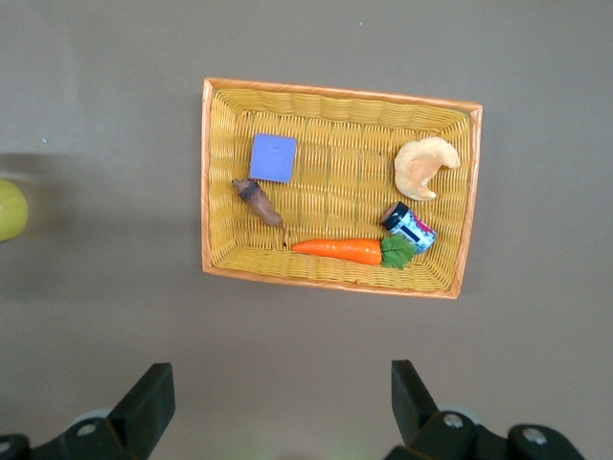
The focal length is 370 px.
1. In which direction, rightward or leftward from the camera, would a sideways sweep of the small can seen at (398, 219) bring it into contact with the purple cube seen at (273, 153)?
leftward
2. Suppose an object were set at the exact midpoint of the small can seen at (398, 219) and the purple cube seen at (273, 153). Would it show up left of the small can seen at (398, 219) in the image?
yes
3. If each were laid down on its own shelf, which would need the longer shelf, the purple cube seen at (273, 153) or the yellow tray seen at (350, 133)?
the yellow tray
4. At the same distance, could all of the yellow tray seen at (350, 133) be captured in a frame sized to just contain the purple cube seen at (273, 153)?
no
